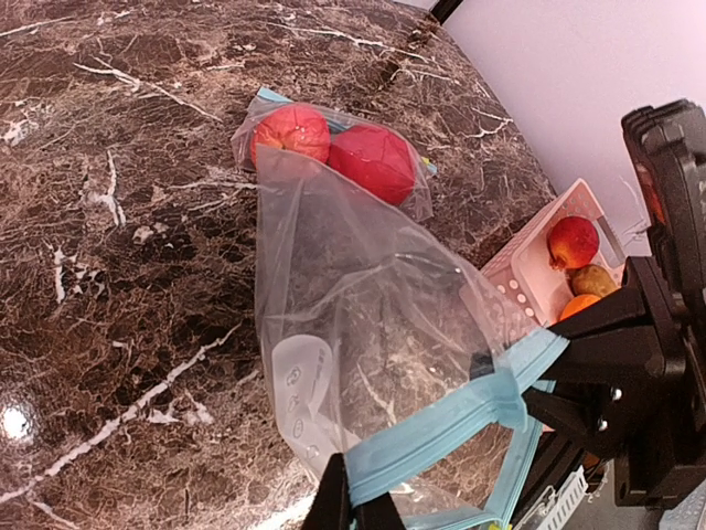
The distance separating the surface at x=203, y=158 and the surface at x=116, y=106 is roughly 3.9 in.
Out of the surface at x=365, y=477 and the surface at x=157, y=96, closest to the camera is the surface at x=365, y=477.
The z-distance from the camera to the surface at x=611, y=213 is 21.9 in.
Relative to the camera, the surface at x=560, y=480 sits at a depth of 13.7 in.
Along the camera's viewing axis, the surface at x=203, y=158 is 11.7 in out.
